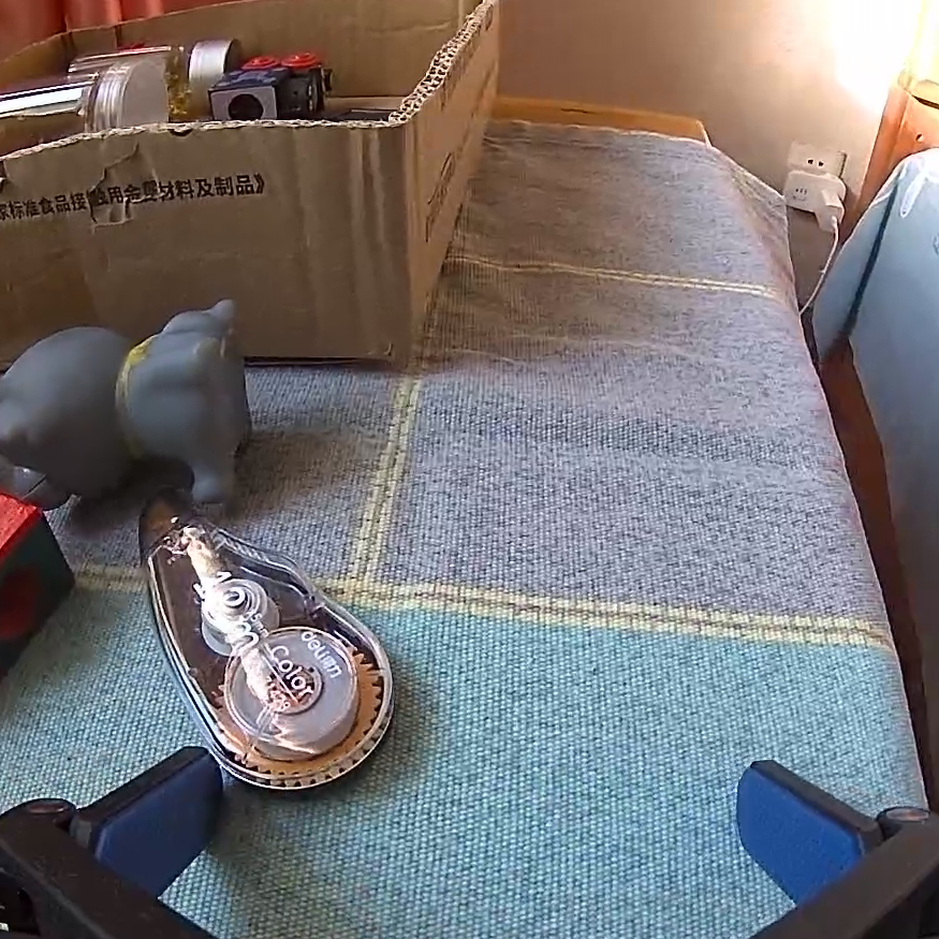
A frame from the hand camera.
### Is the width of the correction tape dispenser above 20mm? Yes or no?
Yes

